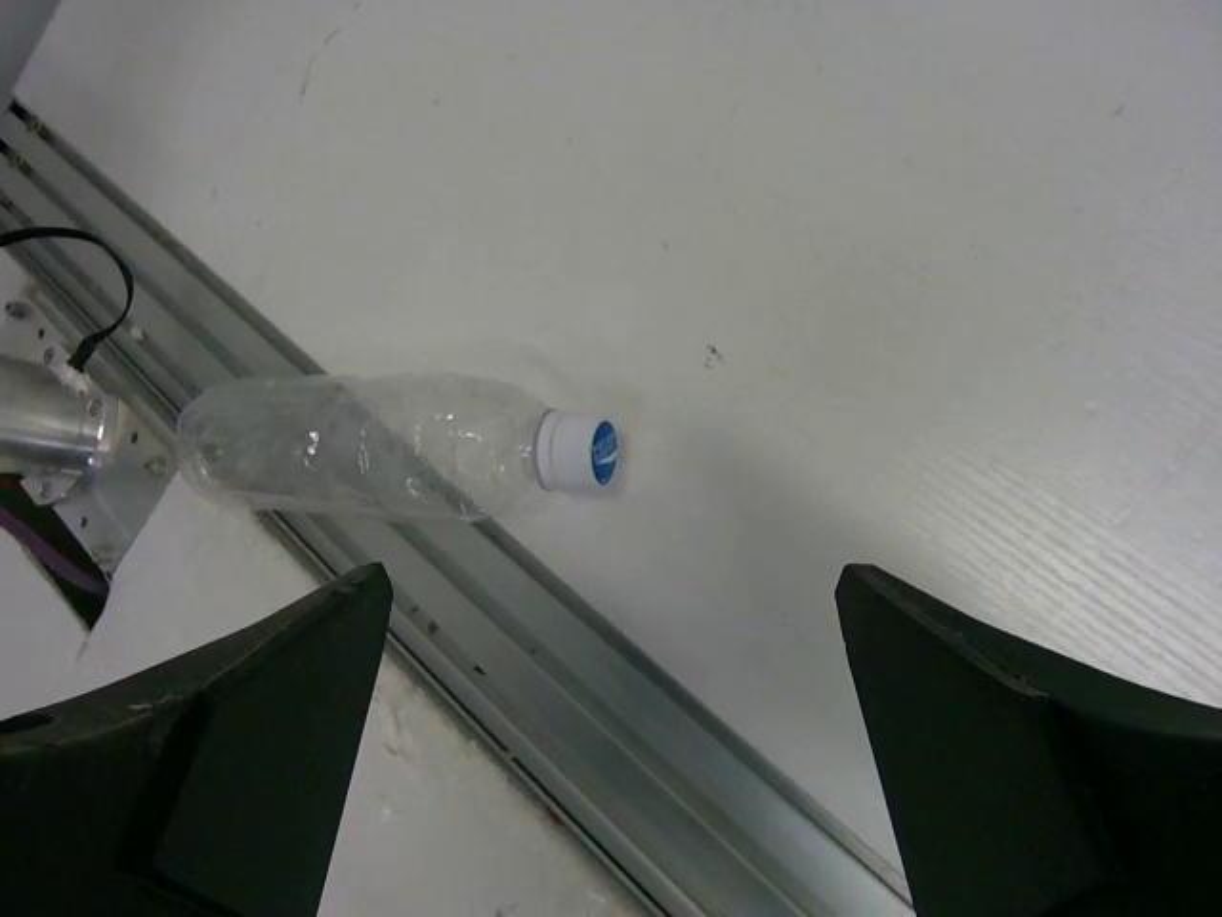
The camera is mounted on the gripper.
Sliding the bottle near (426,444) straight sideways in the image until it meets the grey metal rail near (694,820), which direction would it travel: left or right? Right.
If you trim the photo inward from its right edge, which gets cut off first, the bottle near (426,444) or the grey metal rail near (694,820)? The grey metal rail.
